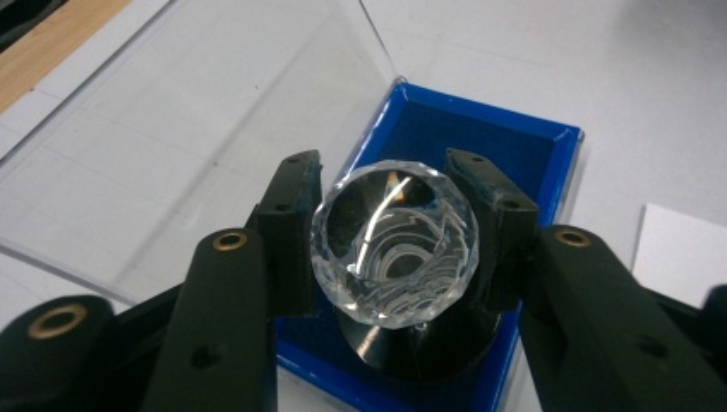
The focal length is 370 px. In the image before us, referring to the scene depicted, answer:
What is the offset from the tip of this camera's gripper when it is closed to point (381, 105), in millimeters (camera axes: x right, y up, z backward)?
(3, 42, -64)

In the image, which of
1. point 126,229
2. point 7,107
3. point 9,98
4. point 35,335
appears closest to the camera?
point 35,335

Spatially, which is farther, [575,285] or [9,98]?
[9,98]

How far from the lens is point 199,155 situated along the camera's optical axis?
193 millimetres

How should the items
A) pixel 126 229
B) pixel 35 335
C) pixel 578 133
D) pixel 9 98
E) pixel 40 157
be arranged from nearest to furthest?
1. pixel 35 335
2. pixel 578 133
3. pixel 126 229
4. pixel 40 157
5. pixel 9 98

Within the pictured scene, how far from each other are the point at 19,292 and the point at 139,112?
0.107 meters

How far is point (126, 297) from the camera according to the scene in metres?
0.159

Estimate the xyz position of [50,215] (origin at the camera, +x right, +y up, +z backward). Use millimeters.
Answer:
(-158, -4, -185)

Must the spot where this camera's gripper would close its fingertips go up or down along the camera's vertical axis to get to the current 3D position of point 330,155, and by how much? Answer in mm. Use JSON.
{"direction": "up", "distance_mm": 20}

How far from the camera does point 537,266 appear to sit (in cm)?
7.7

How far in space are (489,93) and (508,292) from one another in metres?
0.132

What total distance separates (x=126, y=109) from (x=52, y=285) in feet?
0.345

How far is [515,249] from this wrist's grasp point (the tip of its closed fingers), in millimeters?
41

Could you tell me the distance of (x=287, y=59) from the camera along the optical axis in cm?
22.0

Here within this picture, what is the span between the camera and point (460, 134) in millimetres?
162

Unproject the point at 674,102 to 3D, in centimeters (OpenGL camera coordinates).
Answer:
(14.6, 4.9, -17.3)

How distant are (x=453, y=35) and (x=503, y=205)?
16.6 cm

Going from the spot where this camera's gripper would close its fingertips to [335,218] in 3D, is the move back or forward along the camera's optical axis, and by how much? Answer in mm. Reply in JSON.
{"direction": "back", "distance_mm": 19}

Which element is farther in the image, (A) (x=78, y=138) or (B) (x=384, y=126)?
(A) (x=78, y=138)

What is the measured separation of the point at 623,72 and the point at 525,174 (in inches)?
3.66

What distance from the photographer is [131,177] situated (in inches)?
7.52

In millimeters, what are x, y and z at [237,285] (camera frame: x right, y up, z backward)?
(-22, -14, -64)

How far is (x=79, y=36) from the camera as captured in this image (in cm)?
28.6

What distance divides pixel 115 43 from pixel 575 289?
30.0 cm

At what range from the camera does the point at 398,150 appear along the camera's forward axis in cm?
16.1

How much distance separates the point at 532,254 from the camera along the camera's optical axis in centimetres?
8.1

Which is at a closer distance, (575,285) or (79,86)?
(575,285)
